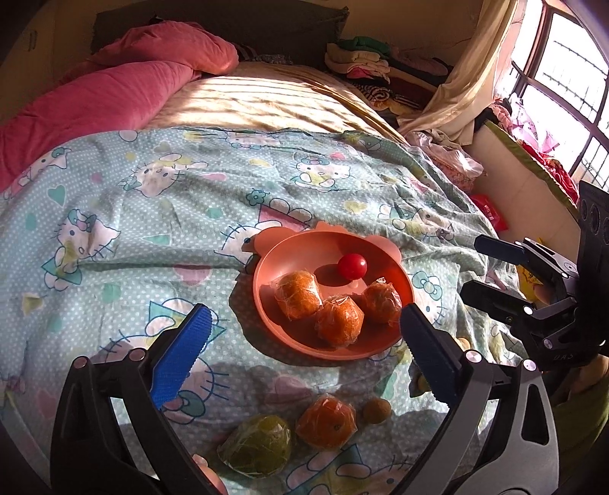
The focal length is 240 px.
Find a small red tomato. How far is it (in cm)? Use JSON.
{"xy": [352, 265], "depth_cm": 23.2}
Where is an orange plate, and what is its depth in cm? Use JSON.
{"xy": [316, 251], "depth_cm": 24.6}
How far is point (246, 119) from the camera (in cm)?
46.3
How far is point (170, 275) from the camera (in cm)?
19.0
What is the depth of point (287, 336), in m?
0.178
